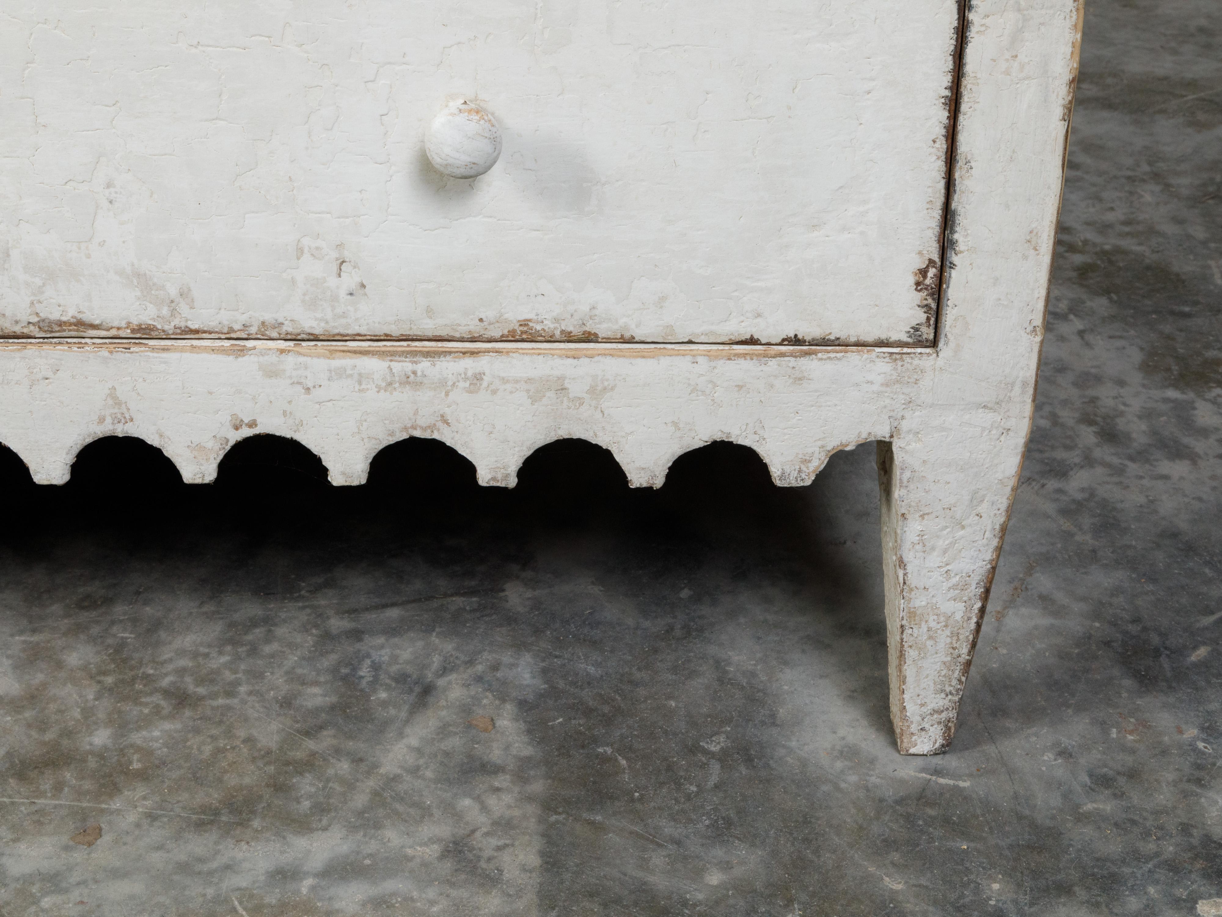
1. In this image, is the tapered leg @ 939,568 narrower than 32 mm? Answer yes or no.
no
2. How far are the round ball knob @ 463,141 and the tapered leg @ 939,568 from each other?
31.4 cm
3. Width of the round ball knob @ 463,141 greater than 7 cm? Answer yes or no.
no
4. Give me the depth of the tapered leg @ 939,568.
100.9 cm
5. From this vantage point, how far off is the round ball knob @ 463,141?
88.3 cm
